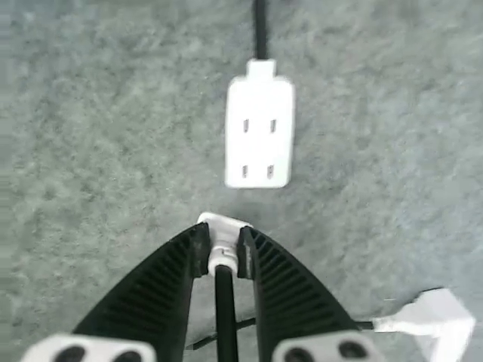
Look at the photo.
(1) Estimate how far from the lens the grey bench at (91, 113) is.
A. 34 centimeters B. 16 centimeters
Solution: B.
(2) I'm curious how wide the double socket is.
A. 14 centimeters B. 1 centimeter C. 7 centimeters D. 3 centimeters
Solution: D.
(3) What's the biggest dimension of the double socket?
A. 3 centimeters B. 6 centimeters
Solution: B.
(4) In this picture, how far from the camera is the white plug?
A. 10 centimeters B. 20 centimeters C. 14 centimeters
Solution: C.
